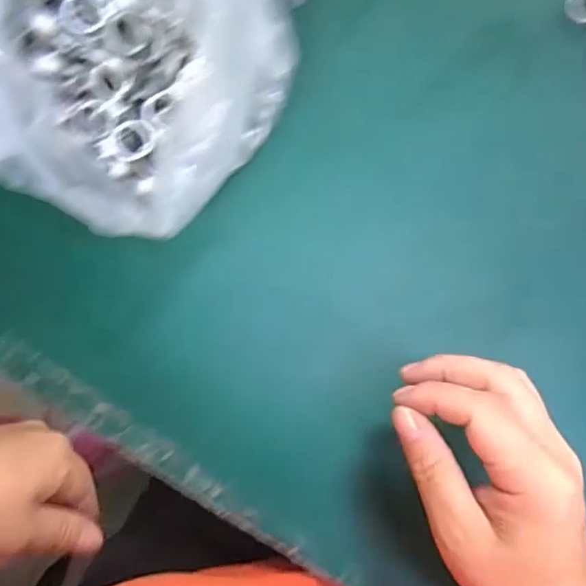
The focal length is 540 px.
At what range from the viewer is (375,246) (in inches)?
15.30

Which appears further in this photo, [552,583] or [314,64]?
[314,64]

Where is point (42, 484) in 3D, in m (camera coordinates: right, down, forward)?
(-0.136, 0.102, 0.302)

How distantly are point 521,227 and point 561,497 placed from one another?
194mm

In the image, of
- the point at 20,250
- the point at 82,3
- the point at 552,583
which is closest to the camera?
the point at 552,583

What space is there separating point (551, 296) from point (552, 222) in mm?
48

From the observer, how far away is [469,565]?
0.808 feet

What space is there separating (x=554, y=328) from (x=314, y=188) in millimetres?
182

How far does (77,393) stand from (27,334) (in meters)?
0.051

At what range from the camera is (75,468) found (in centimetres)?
32.7

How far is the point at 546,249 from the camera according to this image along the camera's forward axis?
14.36 inches

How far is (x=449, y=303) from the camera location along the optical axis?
1.262 ft

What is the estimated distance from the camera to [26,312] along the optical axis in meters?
0.354

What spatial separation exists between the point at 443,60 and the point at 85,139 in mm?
260

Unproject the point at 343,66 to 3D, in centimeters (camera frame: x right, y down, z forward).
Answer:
(3.7, -16.8, 38.9)

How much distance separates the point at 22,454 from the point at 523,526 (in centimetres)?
24.8

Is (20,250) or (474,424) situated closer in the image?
(474,424)

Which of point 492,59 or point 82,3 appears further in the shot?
point 492,59

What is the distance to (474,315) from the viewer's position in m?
0.381

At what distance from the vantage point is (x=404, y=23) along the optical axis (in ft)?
1.299

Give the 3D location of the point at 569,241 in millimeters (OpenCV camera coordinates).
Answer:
(180, -35, 361)

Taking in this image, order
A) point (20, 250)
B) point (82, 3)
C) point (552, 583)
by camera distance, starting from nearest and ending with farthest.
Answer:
1. point (552, 583)
2. point (82, 3)
3. point (20, 250)

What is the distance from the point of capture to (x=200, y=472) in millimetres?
339
